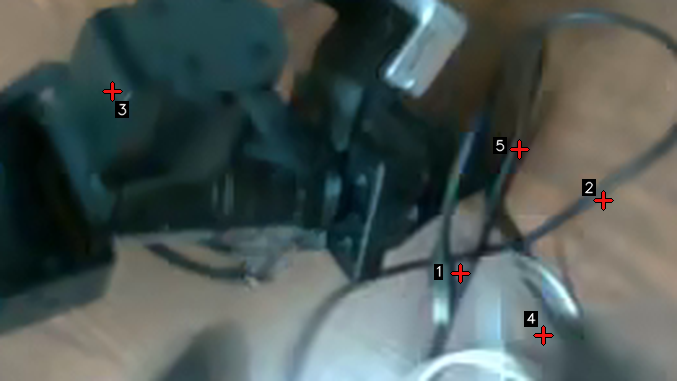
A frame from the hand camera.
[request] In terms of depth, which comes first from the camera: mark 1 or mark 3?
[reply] Looking at mark 1 and mark 3, the camera sits closer to mark 3.
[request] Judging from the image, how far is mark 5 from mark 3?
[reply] The straight-line distance between mark 5 and mark 3 is 0.250 m.
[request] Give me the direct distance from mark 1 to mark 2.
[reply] The actual distance between mark 1 and mark 2 is close to 0.086 m.
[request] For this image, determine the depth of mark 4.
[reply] The camera sees mark 4 at a depth of 0.443 m.
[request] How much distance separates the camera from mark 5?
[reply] Measured from the camera, mark 5 is 0.460 m away.
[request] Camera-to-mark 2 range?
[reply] From the lens, mark 2 is about 0.440 m away.
